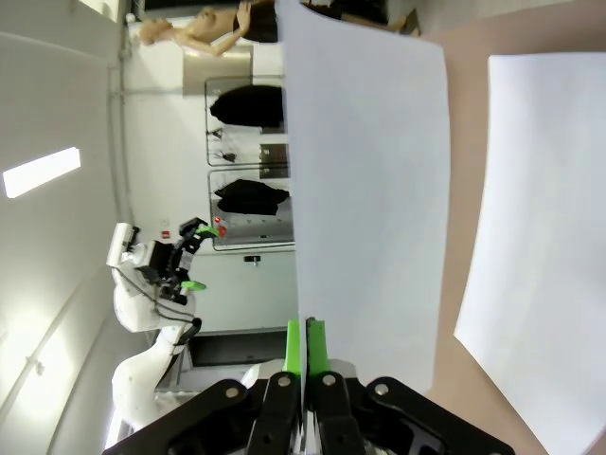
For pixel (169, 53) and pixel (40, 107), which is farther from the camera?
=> pixel (169, 53)
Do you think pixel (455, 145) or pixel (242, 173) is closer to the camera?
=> pixel (455, 145)
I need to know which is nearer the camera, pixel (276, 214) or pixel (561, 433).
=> pixel (561, 433)
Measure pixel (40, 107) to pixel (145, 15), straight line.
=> 2.40 m
